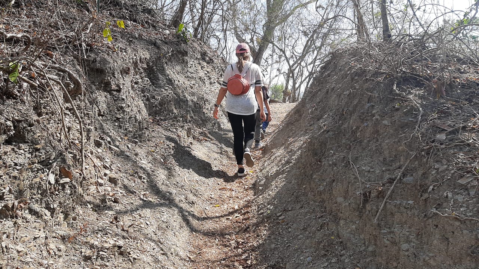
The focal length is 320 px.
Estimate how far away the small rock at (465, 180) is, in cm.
256.2
